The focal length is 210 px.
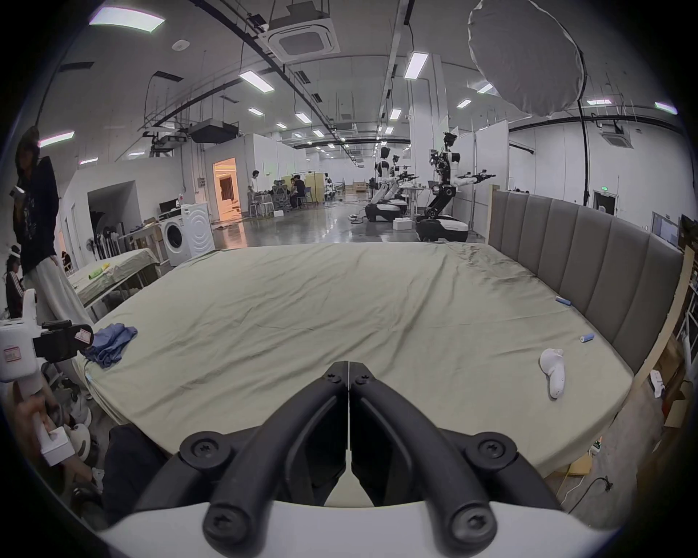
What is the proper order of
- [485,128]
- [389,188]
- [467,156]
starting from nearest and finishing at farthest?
1. [485,128]
2. [467,156]
3. [389,188]

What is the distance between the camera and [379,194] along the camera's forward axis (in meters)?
3.937

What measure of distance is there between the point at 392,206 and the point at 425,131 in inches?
127.08

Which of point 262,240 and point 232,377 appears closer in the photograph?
point 232,377

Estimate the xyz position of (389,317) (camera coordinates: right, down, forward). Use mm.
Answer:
(104, 98, 518)

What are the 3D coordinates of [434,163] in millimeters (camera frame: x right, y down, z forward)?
(1128, -1532, 2313)

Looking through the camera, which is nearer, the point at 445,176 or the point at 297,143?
the point at 445,176

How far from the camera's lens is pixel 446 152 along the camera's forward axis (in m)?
2.061

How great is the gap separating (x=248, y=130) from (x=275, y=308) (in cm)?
876.4

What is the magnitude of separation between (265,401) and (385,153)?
440.5 cm

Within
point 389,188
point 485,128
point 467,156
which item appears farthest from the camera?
point 389,188

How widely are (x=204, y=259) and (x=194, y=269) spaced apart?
0.169 metres

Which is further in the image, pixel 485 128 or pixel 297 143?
pixel 297 143

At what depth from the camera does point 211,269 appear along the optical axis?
92.7 centimetres

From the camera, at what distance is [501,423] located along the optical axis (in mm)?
222

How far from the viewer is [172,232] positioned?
7.249 ft

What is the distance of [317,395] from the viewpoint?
0.076 m

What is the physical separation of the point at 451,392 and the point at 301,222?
477.3 cm

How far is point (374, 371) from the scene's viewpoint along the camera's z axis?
36.4 centimetres

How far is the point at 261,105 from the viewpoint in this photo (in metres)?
5.321

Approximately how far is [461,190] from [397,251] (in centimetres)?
340.0

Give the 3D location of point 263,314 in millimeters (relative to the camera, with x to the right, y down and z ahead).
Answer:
(-243, 99, 550)

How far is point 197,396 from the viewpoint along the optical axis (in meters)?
0.288
